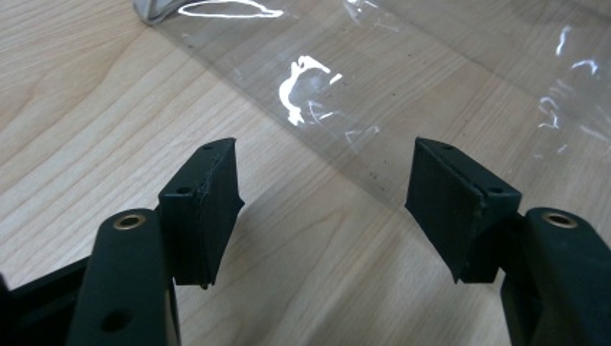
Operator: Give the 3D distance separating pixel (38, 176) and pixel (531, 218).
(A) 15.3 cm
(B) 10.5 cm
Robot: (A)
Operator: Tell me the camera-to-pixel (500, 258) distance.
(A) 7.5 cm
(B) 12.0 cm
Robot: (A)
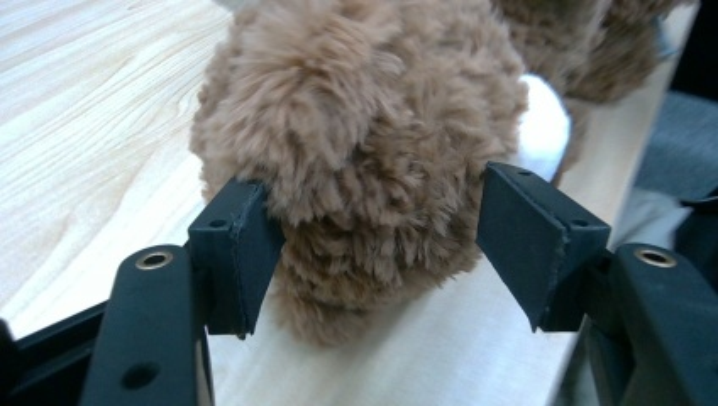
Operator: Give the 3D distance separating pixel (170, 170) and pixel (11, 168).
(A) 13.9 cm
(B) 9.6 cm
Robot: (B)
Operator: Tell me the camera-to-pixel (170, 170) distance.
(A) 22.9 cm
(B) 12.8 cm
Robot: (A)
